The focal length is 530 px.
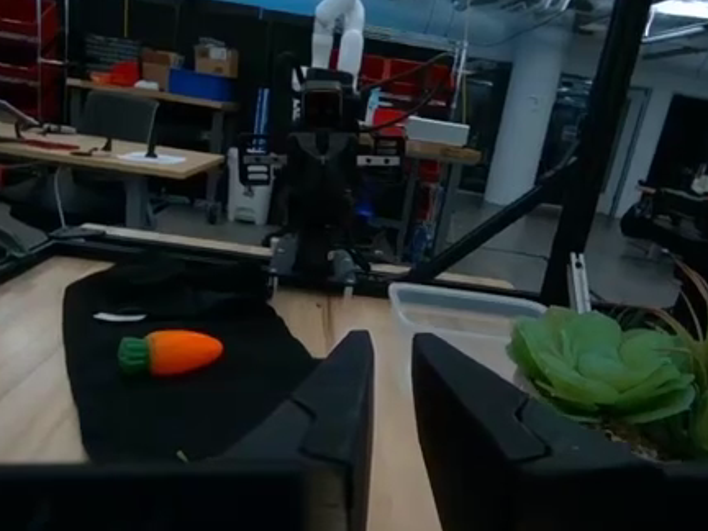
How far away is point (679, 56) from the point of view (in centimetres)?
480.0

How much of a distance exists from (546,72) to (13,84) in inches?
175.01

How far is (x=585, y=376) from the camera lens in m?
0.27

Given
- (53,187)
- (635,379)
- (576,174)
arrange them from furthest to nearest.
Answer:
(53,187) → (576,174) → (635,379)

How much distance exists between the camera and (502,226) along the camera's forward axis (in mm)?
764

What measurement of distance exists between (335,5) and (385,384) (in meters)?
2.23

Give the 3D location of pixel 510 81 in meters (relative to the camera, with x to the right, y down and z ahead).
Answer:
(1.432, -1.685, 4.873)

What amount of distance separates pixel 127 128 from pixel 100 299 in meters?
2.43

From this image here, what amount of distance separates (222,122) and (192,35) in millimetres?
742

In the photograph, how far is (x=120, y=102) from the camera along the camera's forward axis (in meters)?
2.75

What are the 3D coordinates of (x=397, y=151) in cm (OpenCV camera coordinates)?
(5.0, -13.0, 61.0)

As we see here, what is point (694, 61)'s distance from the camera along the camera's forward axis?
478.0 cm

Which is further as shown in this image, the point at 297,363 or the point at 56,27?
the point at 56,27

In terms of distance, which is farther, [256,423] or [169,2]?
[169,2]

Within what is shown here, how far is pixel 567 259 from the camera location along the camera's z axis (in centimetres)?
77.4

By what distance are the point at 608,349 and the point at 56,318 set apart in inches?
20.56

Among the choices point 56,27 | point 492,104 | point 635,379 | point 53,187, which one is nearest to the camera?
point 635,379

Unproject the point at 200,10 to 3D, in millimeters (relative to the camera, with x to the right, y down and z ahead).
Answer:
(-1243, -2068, 4283)

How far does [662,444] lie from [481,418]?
0.23m

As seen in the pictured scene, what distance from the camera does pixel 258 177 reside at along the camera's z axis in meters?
0.59

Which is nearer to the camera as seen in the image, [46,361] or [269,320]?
[46,361]

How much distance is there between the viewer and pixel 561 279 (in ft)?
2.56

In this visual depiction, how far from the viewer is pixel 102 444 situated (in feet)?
1.21
